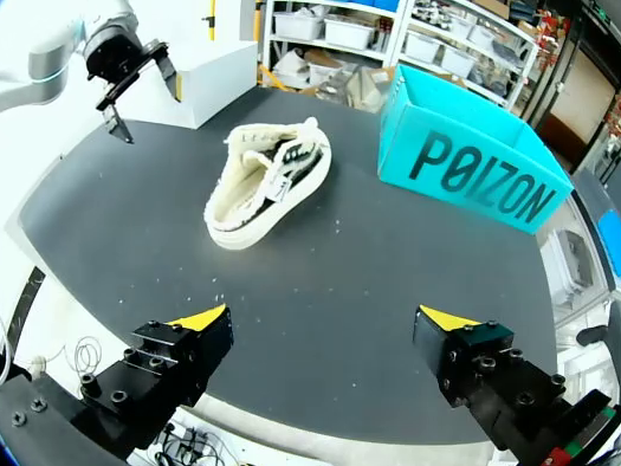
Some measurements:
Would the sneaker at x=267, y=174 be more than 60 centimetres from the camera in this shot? no
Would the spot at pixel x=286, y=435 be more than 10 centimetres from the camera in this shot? yes
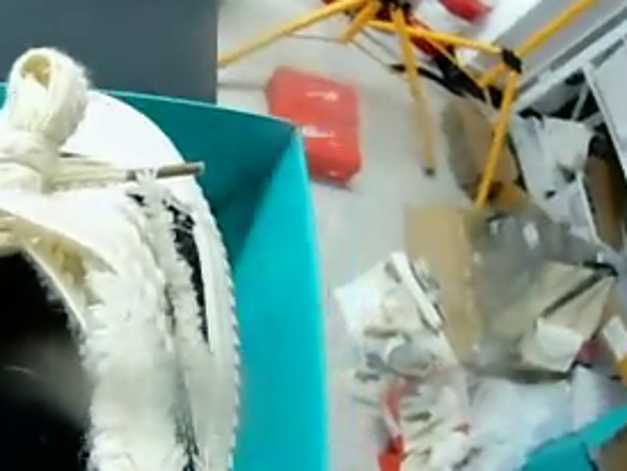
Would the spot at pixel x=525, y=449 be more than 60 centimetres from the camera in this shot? yes
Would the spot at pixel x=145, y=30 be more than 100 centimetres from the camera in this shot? no
